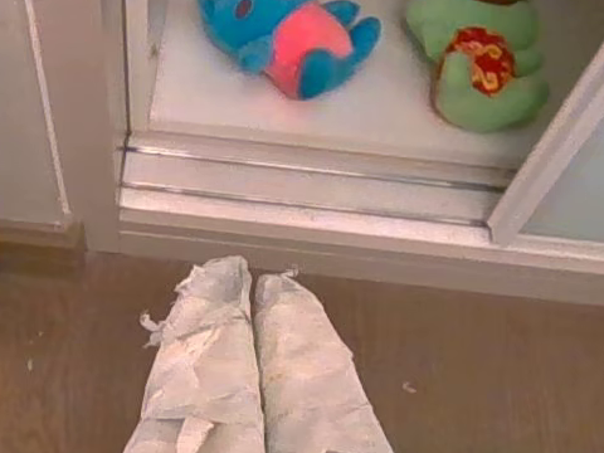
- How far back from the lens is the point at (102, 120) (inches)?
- 25.7 inches
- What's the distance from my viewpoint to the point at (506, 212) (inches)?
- 31.4 inches
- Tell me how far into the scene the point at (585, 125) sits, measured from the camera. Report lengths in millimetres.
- 681 millimetres
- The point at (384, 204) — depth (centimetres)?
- 83.6 centimetres
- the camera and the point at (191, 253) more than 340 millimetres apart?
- Yes
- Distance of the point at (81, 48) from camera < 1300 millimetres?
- Yes
